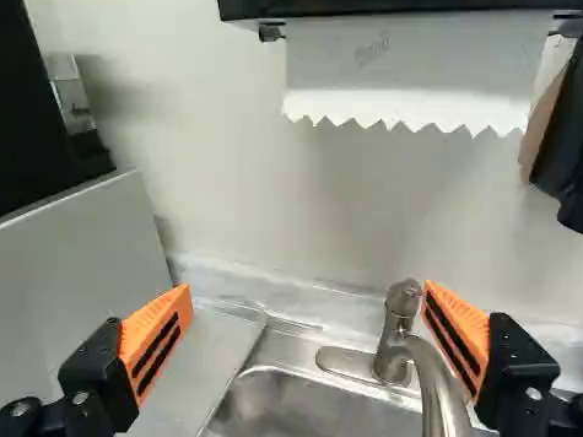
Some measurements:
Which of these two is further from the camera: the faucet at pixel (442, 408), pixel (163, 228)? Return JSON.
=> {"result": "pixel (163, 228)"}
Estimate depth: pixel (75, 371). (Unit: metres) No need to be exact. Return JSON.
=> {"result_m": 0.10}
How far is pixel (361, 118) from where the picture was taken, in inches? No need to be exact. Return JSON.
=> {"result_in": 10}
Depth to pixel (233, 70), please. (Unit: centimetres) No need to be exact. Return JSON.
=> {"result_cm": 45}
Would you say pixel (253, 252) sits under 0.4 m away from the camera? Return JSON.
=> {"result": false}
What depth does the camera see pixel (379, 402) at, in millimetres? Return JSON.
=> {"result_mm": 463}
